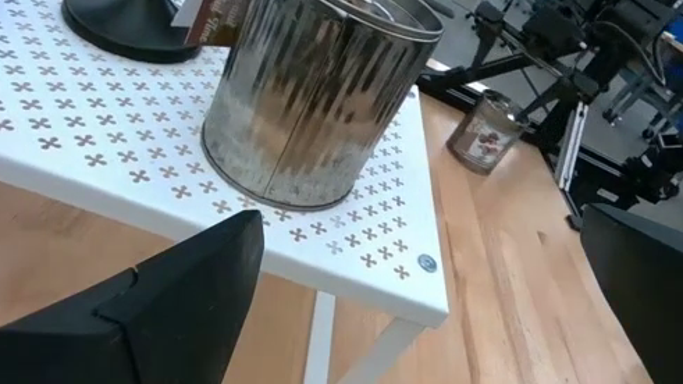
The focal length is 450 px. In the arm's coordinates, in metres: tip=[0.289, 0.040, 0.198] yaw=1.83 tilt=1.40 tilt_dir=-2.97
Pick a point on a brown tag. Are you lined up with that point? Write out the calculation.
Brown tag: at (214, 29)
Where the gripper would land, going straight down: (310, 378)
Gap right in the image ≈ -0.080 m
Gap up in the image ≈ 0.105 m
Image right, in the arm's axes = (cos(yaw), sin(yaw)) = (cos(1.83), sin(1.83)) = (-0.256, 0.967)
Image up, in the arm's axes = (-sin(yaw), cos(yaw)) = (-0.967, -0.256)
Move = gap right × image right + gap up × image up = -0.080 × (-0.256, 0.967) + 0.105 × (-0.967, -0.256) = (-0.081, -0.104) m
New position = tip + move = (0.289, 0.040) + (-0.081, -0.104) = (0.208, -0.064) m
Length of the move = √((-0.081)² + (-0.104)²) = 0.132 m
Lined up (within 0.02 m)? 0.132 ≥ 0.02, so no
